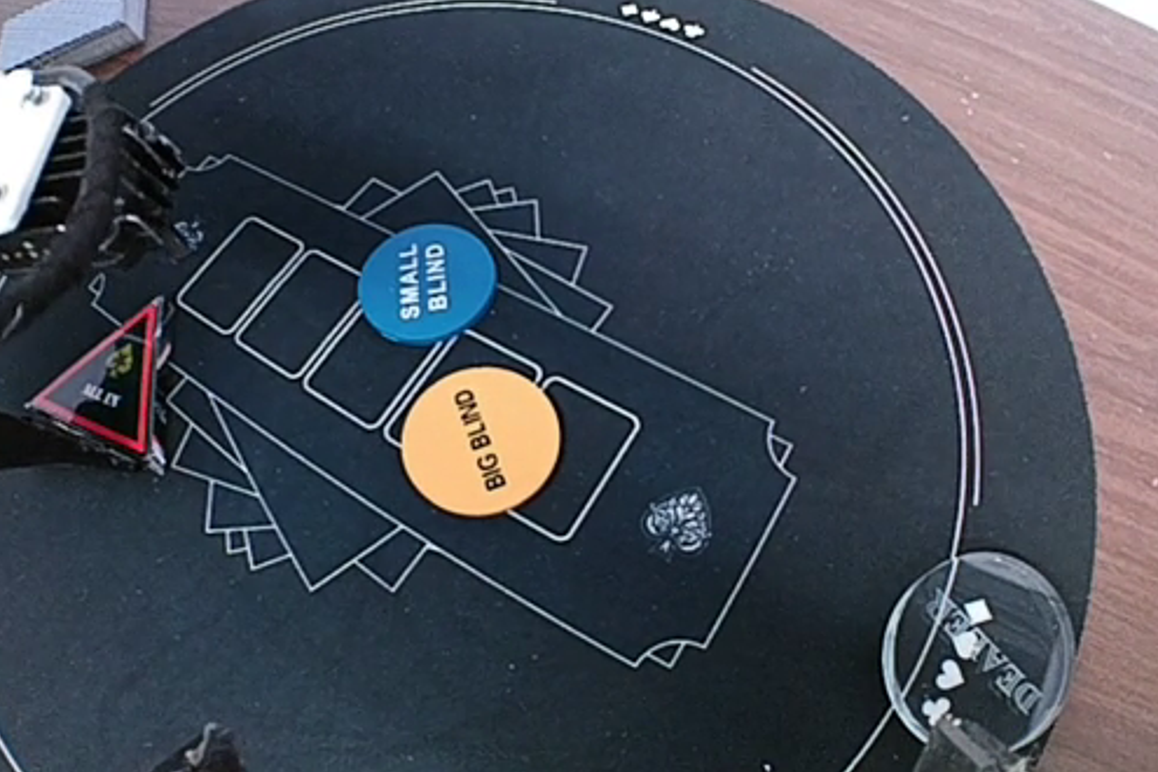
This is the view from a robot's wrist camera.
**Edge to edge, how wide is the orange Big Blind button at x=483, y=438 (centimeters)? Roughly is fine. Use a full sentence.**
The estimated width of the orange Big Blind button at x=483, y=438 is 5 centimeters.

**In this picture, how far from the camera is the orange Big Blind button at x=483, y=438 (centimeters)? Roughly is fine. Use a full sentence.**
The orange Big Blind button at x=483, y=438 appears at a camera distance of 24 centimeters.

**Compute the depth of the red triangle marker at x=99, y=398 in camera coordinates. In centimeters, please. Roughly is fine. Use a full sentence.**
The distance from the camera to the red triangle marker at x=99, y=398 is 25 centimeters.

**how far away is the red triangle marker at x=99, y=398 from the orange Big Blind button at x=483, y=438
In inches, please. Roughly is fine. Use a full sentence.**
The distance separating the orange Big Blind button at x=483, y=438 and the red triangle marker at x=99, y=398 is roughly 6 inches.

